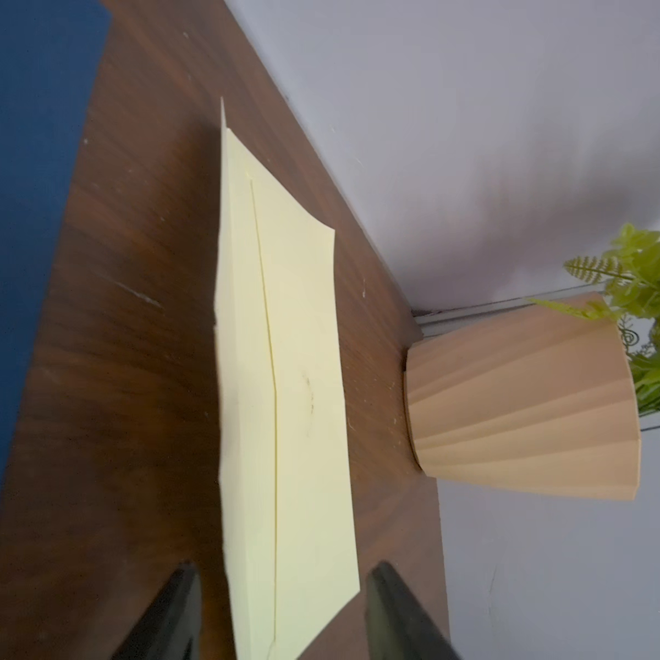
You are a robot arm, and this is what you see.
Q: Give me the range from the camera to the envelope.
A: 0.17 metres.
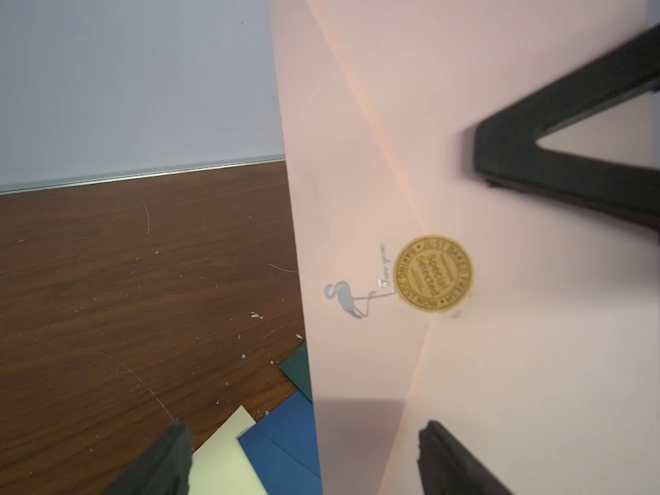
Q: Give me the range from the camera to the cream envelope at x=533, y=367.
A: 0.10 metres.
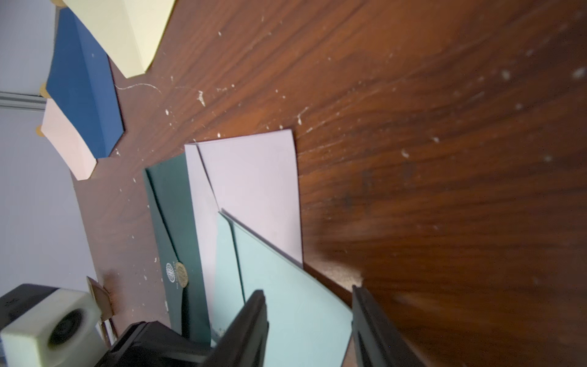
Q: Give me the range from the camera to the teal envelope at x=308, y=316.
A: 0.11 metres.
